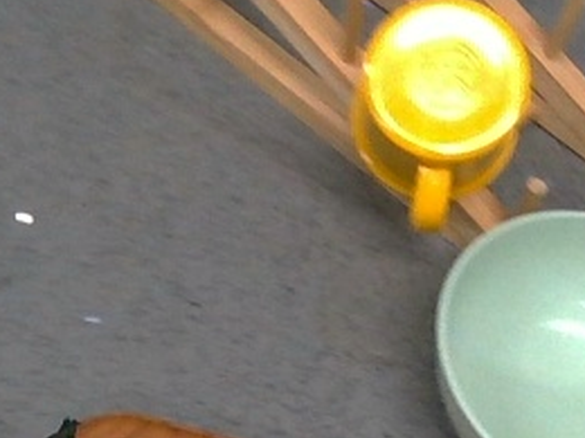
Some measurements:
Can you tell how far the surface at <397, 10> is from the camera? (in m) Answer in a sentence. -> The distance between the lens and the surface at <397, 10> is 0.547m.
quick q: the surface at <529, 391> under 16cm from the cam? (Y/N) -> N.
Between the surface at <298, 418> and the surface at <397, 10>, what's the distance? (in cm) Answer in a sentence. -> The straight-line distance between the surface at <298, 418> and the surface at <397, 10> is 27.8cm.
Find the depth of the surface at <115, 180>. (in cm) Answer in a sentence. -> In this image, the depth of the surface at <115, 180> is roughly 44.5cm.
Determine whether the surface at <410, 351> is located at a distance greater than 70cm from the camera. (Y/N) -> N.
